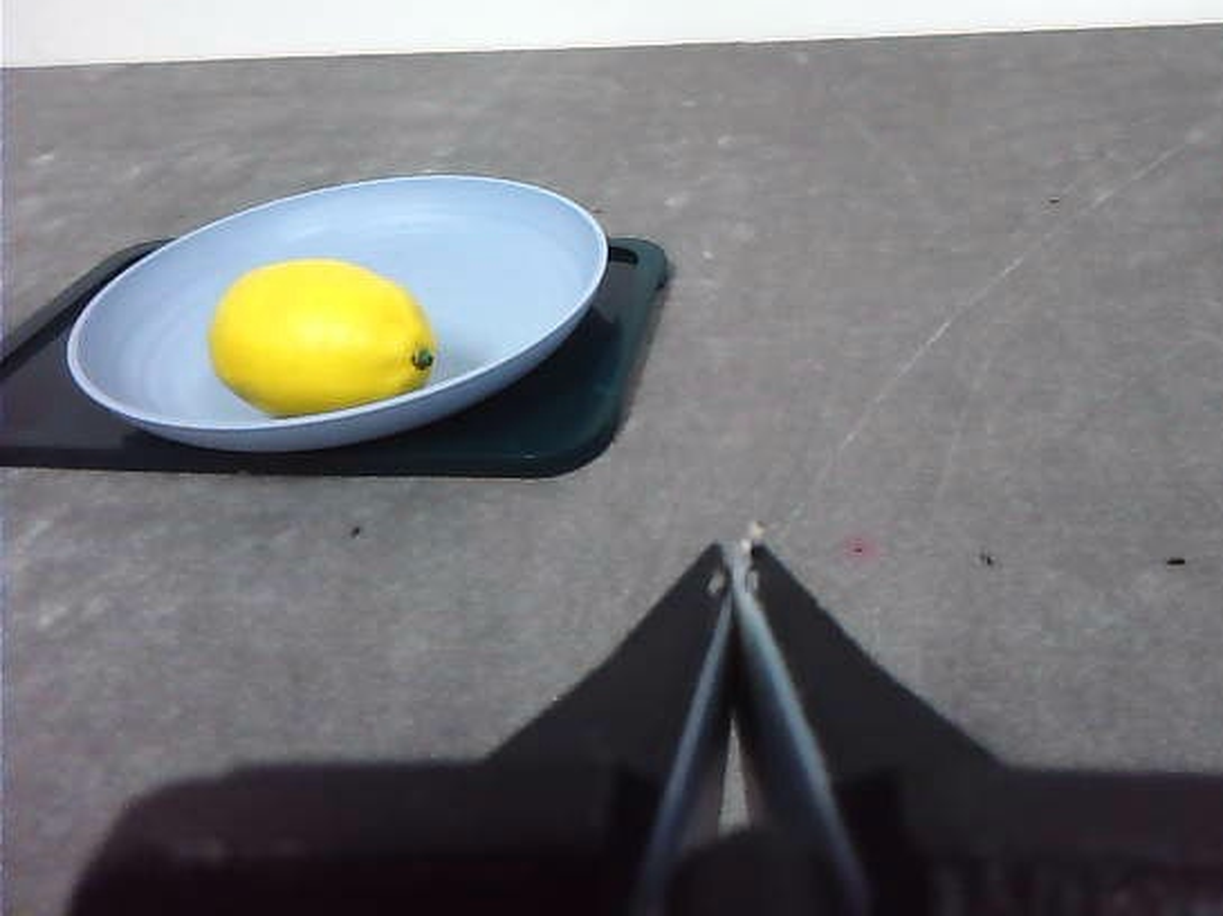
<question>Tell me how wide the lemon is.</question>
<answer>7.0 centimeters</answer>
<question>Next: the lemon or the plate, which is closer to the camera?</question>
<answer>the lemon</answer>
